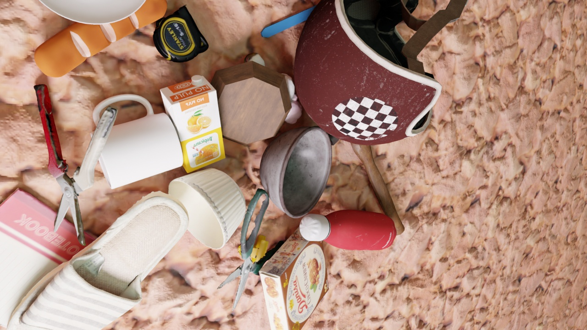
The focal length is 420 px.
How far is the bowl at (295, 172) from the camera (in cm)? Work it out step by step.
Edges: (296, 128), (296, 218)
Actual span across the line of sight ≈ 14.1 cm
Apparent span = 218 − 128 = 90 px
Depth = focal length × actual span / apparent span = 420 × 14.1 / 90 = 65.8 cm
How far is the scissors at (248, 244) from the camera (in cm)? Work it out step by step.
Edges: (258, 189), (221, 288)
Actual span across the line of sight ≈ 16.6 cm
Apparent span = √((258 − 221)² + (288 − 189)²) = 106 px
Depth = focal length × actual span / apparent span = 420 × 16.6 / 106 = 65.8 cm
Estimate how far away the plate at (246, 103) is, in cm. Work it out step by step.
Edges: (243, 63), (260, 140)
Actual span across the line of sight ≈ 11.4 cm
Apparent span = √((260 − 243)² + (140 − 63)²) = 79 px
Depth = focal length × actual span / apparent span = 420 × 11.4 / 79 = 60.6 cm
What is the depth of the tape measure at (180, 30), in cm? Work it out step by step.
Edges: (165, 17), (191, 59)
Actual span across the line of sight ≈ 6.5 cm
Apparent span = √((191 − 165)² + (59 − 17)²) = 49 px
Depth = focal length × actual span / apparent span = 420 × 6.5 / 49 = 55.7 cm
